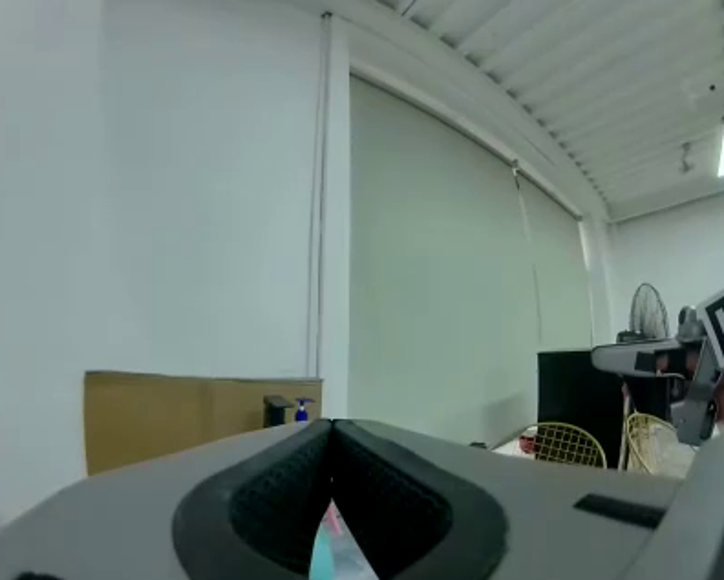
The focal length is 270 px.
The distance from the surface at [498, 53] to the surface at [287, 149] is 1735 millimeters.
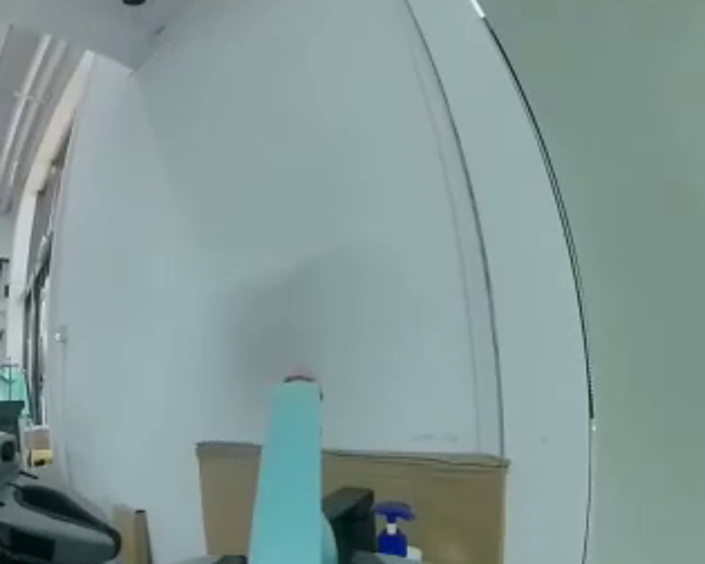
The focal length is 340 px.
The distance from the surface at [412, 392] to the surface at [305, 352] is 201 millimeters.
